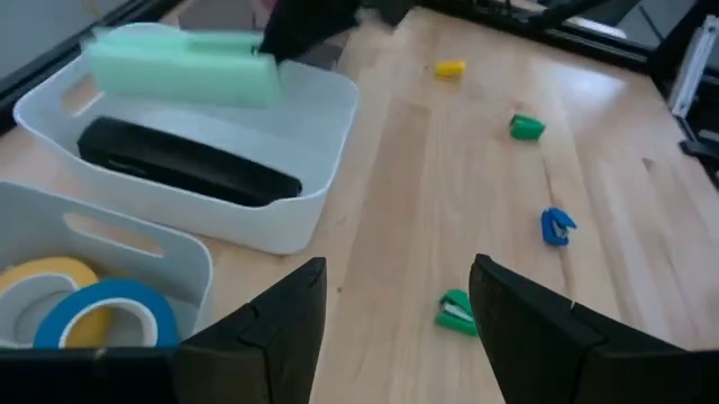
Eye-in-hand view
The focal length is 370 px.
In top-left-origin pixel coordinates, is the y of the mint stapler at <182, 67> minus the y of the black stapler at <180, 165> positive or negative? Negative.
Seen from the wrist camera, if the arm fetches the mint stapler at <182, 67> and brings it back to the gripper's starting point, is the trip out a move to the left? Yes.
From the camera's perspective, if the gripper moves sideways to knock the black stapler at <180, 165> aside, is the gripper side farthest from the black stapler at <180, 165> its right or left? Right.
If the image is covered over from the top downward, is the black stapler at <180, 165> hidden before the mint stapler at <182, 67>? No.
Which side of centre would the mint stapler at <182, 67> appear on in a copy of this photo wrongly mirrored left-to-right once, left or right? Right.
